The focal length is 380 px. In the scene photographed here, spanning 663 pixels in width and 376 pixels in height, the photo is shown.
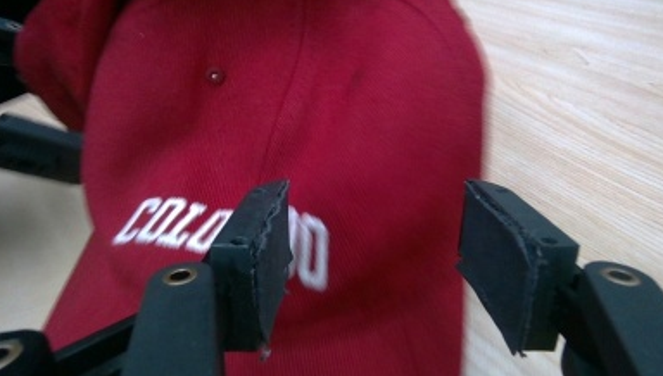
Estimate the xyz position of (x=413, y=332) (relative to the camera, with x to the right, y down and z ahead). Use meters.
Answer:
(0.029, 0.050, 0.129)

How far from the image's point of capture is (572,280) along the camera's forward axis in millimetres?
68

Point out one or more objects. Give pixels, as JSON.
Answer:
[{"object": "red fabric", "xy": [351, 88]}]

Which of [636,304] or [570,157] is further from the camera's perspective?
[570,157]

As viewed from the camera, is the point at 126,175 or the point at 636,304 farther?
the point at 126,175

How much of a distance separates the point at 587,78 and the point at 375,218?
7.80 inches

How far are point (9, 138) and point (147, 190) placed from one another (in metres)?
0.056

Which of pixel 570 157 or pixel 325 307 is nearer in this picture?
pixel 325 307

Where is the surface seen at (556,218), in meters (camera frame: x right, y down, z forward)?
(0.104, 0.014, 0.170)

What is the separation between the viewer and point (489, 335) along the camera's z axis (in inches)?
5.48

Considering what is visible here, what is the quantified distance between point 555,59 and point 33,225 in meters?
0.347

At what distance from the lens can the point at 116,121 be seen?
0.514 feet

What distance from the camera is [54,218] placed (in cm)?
21.9

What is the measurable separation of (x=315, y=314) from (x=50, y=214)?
0.180 metres

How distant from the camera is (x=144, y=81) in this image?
0.158 m

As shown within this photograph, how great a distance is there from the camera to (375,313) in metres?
0.137

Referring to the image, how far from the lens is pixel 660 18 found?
275 millimetres

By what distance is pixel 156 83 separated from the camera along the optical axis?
158 millimetres
